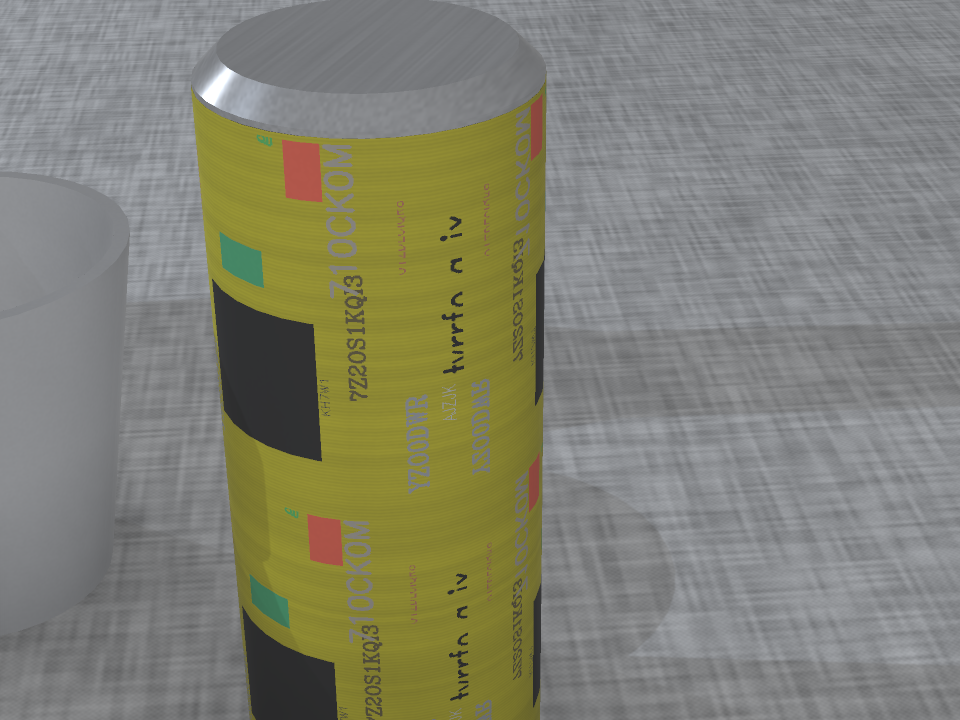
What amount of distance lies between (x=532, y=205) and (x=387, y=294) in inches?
1.07

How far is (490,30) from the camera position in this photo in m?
0.262

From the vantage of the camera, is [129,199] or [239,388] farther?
[129,199]

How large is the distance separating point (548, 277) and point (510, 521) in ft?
0.724

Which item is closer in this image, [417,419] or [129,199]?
[417,419]

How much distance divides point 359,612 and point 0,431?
0.289ft

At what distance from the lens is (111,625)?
35.3 cm

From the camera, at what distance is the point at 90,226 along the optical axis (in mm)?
358

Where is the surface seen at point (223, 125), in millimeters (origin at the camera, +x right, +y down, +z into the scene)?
(-36, -33, 245)

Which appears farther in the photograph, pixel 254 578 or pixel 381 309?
pixel 254 578

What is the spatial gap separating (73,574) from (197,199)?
21.3cm

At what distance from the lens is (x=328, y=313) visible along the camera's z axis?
0.821ft

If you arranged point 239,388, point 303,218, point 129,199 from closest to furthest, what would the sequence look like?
point 303,218 → point 239,388 → point 129,199

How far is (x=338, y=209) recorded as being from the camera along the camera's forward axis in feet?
0.794

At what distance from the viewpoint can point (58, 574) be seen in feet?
1.149

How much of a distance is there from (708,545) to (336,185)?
166mm

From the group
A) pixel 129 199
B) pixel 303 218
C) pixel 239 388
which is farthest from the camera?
pixel 129 199

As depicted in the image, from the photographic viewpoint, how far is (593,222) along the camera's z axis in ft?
1.728

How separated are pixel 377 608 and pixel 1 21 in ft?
1.646

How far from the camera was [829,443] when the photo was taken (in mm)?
413

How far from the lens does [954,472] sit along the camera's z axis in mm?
401

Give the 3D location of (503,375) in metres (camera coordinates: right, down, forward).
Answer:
(0.004, 0.002, 0.265)

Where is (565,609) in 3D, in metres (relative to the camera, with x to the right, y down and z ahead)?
(0.018, 0.051, 0.356)
